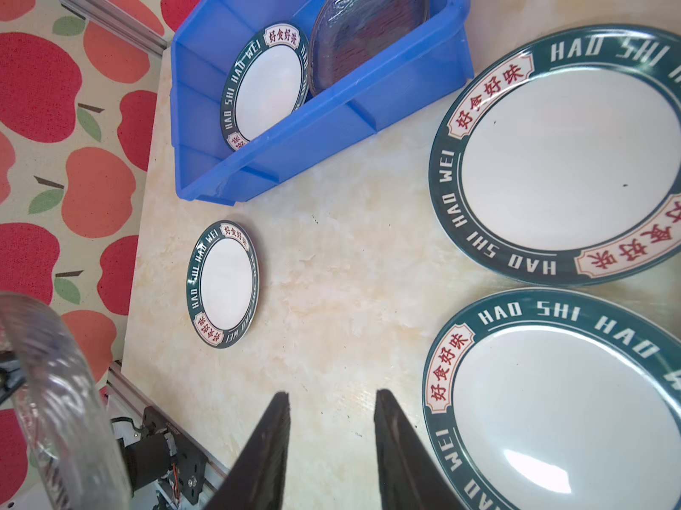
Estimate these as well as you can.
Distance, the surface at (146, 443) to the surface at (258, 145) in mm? 486 millimetres
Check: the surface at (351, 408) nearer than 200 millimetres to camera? no
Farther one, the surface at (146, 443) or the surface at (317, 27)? the surface at (146, 443)
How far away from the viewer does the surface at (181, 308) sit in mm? 518 millimetres
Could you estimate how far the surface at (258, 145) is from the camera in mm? 280 millimetres
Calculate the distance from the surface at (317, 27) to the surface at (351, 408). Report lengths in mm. 416 millimetres
